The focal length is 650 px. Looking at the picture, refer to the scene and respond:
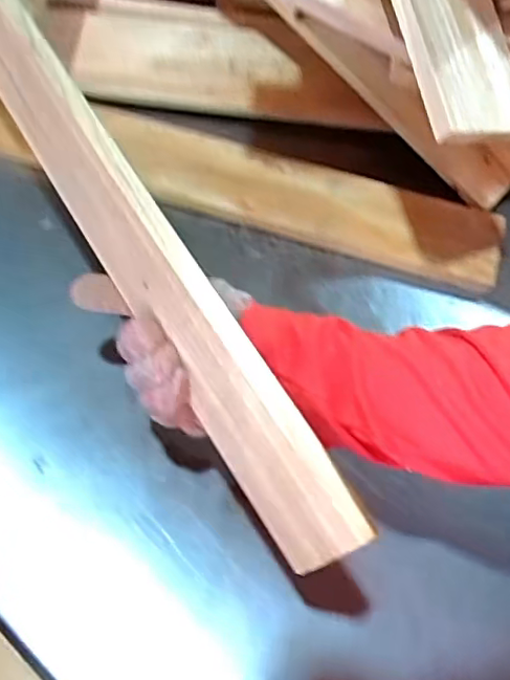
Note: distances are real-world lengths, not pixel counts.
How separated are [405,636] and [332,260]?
0.292 m

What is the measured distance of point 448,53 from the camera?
0.432 m

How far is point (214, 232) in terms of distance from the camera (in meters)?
0.561

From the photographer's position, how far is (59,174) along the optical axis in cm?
42.3

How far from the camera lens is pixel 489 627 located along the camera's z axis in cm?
42.9

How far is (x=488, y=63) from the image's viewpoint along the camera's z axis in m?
0.440

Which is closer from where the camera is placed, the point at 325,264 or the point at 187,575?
the point at 187,575

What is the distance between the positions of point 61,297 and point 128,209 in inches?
6.93

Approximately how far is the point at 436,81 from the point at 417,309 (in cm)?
18.6

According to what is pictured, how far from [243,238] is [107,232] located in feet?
0.606

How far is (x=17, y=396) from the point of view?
489mm

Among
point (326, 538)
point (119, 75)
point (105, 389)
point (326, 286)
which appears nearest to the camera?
point (326, 538)

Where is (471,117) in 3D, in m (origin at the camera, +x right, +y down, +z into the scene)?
(0.139, -0.143, 0.420)

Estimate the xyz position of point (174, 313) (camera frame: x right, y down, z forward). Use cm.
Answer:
(-4.5, -1.5, 35.8)

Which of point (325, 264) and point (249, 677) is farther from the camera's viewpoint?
point (325, 264)

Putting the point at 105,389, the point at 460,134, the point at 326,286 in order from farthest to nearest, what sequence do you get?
the point at 326,286
the point at 105,389
the point at 460,134

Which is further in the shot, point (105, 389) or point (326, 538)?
point (105, 389)

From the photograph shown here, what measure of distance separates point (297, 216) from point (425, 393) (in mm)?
260

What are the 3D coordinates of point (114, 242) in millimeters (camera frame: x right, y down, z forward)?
(-86, -60, 391)

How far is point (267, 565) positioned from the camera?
1.401ft

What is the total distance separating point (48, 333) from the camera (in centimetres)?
50.5

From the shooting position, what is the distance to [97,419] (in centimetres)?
46.9

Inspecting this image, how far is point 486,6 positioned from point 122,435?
39.4 centimetres
